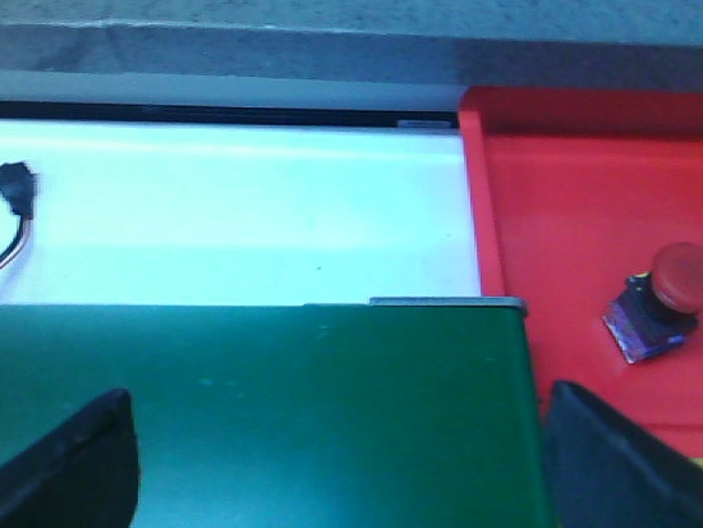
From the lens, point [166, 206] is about 41.5 centimetres away.
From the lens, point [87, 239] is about 40.0 centimetres away.
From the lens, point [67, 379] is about 28.5 centimetres away.
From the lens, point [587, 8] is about 38.1 centimetres away.
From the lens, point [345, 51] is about 37.6 centimetres away.
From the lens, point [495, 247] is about 36.9 centimetres away.
